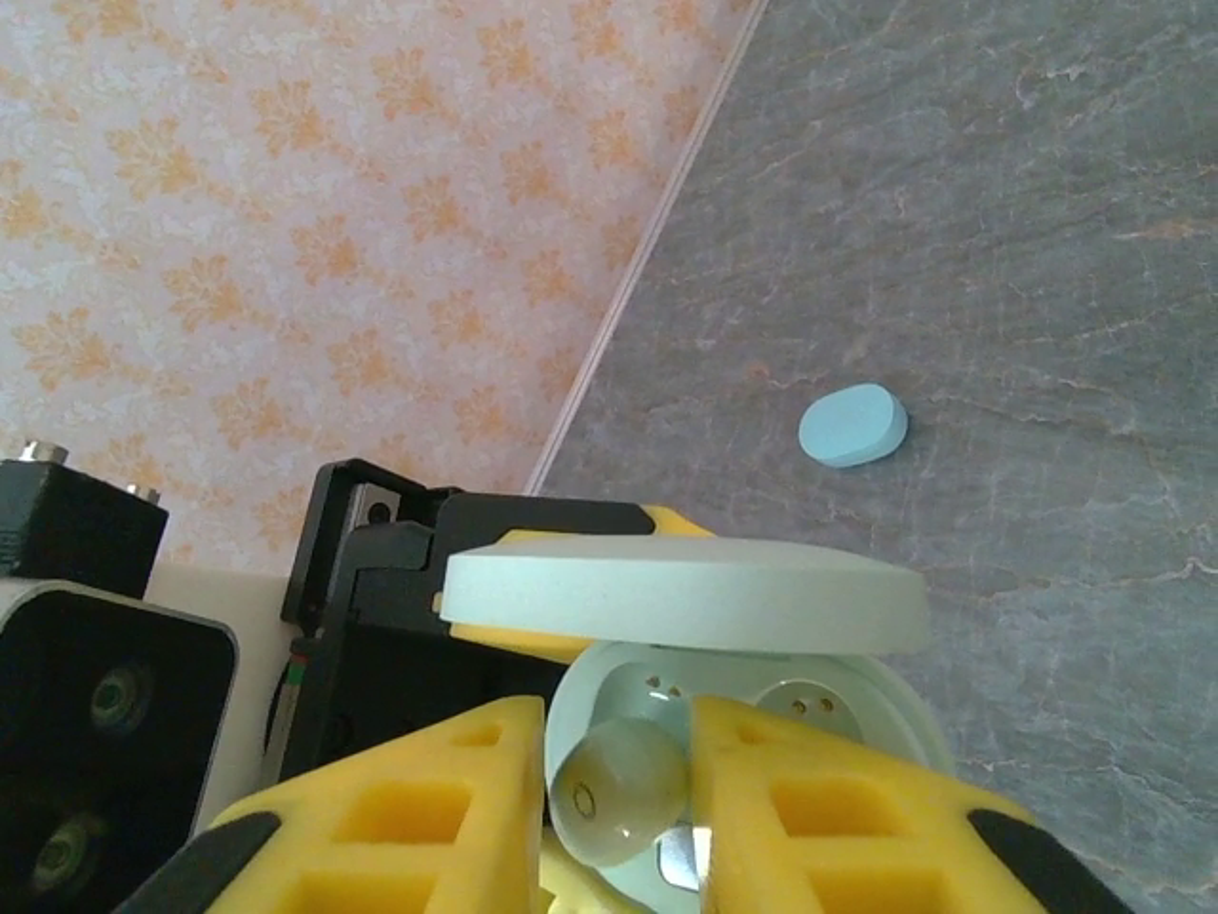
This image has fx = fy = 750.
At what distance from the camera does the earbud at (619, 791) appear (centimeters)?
8.7 centimeters
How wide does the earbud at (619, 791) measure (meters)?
0.018 meters
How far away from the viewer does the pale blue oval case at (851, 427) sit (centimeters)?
41.6 centimeters
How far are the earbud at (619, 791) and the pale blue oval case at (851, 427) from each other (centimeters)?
35.8 centimeters
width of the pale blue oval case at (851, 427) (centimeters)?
4.2 centimeters
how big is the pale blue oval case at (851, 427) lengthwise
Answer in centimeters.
6.1 centimeters
